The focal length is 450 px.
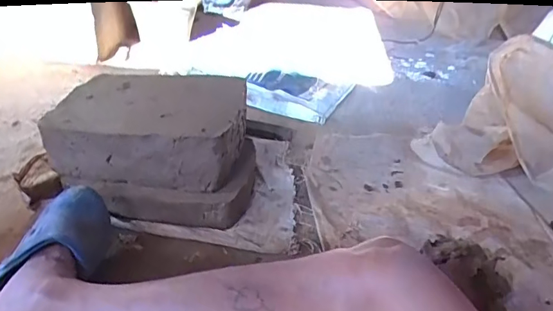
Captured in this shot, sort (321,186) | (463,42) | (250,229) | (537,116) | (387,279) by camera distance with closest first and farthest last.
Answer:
1. (387,279)
2. (250,229)
3. (321,186)
4. (537,116)
5. (463,42)

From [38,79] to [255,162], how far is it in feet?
2.534

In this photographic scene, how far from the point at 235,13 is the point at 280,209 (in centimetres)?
145.2

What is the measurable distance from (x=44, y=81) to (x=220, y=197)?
0.827 m

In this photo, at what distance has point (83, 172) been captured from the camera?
754mm

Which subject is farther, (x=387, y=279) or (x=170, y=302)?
(x=170, y=302)

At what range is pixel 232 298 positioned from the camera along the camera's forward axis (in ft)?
1.547

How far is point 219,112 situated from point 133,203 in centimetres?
20.9

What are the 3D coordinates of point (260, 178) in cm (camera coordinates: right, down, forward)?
(-3.3, 4.5, 90.5)

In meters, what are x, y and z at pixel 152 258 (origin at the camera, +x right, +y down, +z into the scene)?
(-0.192, 0.160, 0.704)

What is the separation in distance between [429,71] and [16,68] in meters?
1.251

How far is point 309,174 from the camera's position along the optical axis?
0.914 m

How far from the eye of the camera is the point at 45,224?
608 millimetres

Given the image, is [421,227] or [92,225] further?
[421,227]

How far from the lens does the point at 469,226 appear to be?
32.53 inches

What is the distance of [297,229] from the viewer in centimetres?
78.2

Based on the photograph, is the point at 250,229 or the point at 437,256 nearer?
the point at 437,256

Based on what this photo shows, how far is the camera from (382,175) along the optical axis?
95.1 cm

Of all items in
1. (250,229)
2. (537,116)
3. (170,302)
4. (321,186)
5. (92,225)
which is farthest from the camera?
(537,116)

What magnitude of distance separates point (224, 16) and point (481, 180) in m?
1.478

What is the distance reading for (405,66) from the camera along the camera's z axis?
153.0 cm

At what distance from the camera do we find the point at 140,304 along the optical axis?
49.3cm

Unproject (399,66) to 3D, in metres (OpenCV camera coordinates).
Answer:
(0.415, -0.300, 1.530)
